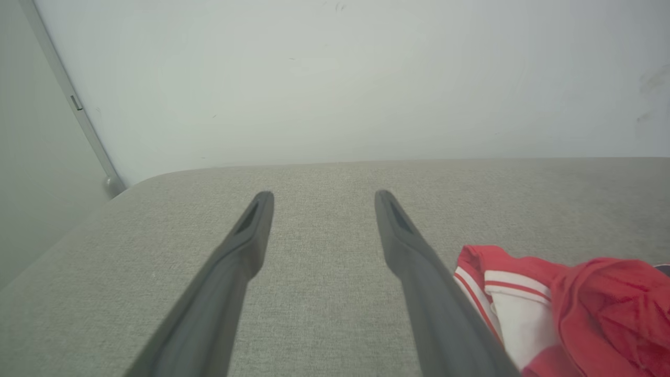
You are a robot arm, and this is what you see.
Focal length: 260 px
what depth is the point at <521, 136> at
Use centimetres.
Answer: 62.6 cm
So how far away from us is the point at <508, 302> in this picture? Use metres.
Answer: 0.183 m
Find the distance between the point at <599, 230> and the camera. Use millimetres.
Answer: 267 mm
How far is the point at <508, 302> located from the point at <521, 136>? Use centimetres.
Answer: 58.9 cm
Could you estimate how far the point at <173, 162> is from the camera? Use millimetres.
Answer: 719 mm
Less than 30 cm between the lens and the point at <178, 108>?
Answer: Nope
